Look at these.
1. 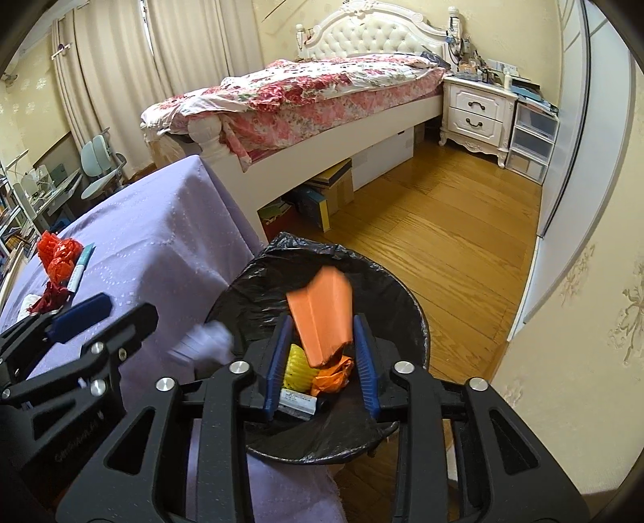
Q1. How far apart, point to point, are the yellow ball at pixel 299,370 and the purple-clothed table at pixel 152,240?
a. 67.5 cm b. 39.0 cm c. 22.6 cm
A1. c

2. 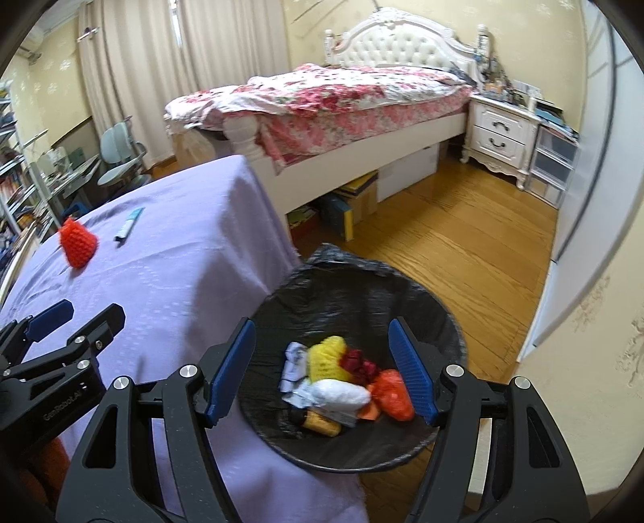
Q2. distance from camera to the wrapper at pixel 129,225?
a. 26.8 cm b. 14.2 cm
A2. a

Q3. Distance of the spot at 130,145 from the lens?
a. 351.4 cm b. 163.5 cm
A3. b

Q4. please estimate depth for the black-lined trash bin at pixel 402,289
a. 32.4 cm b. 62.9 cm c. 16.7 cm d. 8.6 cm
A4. a

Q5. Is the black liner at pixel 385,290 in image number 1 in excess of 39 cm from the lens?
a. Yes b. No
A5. b

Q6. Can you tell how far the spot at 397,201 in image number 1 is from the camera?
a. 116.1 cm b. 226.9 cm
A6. a

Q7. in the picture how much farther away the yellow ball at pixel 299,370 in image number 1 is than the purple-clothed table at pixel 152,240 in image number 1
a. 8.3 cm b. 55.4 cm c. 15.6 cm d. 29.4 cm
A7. a

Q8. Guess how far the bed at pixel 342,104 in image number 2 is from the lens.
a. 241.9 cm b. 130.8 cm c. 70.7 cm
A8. c

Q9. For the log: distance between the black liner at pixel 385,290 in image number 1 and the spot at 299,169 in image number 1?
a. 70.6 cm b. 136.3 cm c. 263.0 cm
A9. a

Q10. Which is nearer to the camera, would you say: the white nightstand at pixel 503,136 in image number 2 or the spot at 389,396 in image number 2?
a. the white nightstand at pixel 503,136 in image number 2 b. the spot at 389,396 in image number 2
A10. b

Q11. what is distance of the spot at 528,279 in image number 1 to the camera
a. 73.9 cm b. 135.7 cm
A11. a

